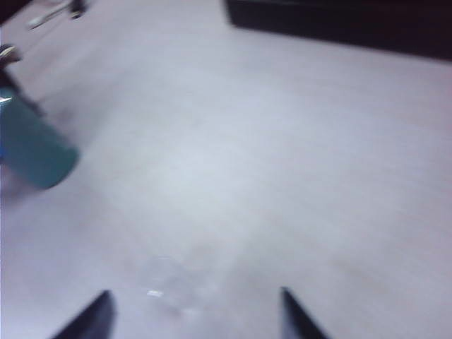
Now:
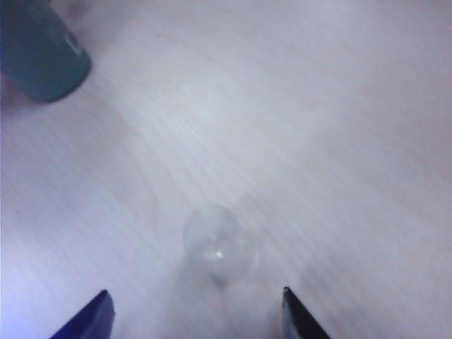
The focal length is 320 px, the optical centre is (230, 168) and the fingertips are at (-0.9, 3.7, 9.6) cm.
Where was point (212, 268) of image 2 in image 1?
[168, 303]
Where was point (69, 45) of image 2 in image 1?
[60, 147]
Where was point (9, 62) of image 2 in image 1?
[15, 165]
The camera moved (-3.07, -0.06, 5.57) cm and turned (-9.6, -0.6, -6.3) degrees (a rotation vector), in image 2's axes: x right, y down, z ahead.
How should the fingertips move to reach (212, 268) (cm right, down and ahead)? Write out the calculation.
Same point in image 1: (168, 303)
Lens distortion: small
Without the rotation = (168, 303) rotated by (9.6, 0.6, 6.3) degrees = (164, 237)
Shift in x = 164 − 212 = -48 px
Pixels from centre = 164 − 230 = -66 px
Depth = (focal length × move right − pixels from centre × move ahead) ÷ shift = (320 × (-3.07) − (-66) × 5.57) ÷ (-48) = (-982.4 − (-367.62)) ÷ (-48) = -614.78 ÷ (-48) = 12.8 cm
Right of the camera = (x − centre x) × depth ÷ focal length = (212 − 230) × 12.8 ÷ 320 = -0.7 cm
Down from the camera = (y − centre y) × depth ÷ focal length = (268 − 168) × 12.8 ÷ 320 = 4.0 cm
Offset = (right, down, depth) − fingertips = (-0.7, 4.0, 12.8) − (-0.9, 3.7, 9.6) = (0.2, 0.3, 3.2) cm
Between the fingers? no
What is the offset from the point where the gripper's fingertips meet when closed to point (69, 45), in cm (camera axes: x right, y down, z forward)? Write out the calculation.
Same point in image 1: (60, 147)
Lens distortion: small
Without the rotation = (60, 147) rotated by (9.6, 0.6, 6.3) degrees = (66, 73)
Shift in y = 73 − 45 = 28 px
Pixels from centre = 73 − 168 = -95 px
Depth = (focal length × move down − pixels from centre × move ahead) ÷ shift = (320 × (-0.06) − (-95) × 5.57) ÷ 28 = (-19.2 − (-529.15)) ÷ 28 = 509.95 ÷ 28 = 18.2 cm
Right of the camera ≈ -9.0 cm
Down from the camera ≈ -6.9 cm
Offset = (right, down, depth) − fingertips = (-9.0, -6.9, 18.2) − (-0.9, 3.7, 9.6) = (-8.1, -10.6, 8.6) cm
Between the fingers? no
